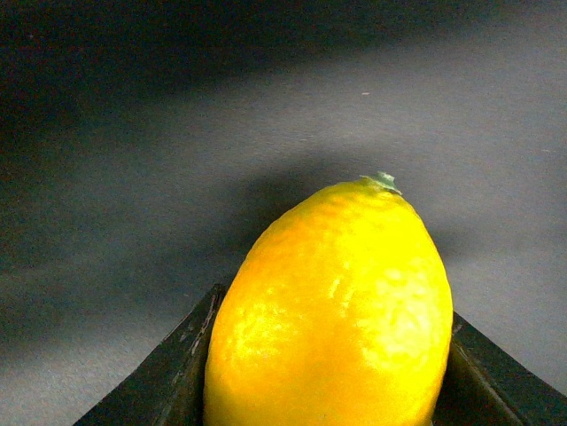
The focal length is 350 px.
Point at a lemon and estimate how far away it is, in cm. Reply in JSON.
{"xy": [331, 311], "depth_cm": 6.3}
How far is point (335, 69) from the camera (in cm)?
12.9
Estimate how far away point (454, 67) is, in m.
0.13
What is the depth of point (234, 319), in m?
0.07
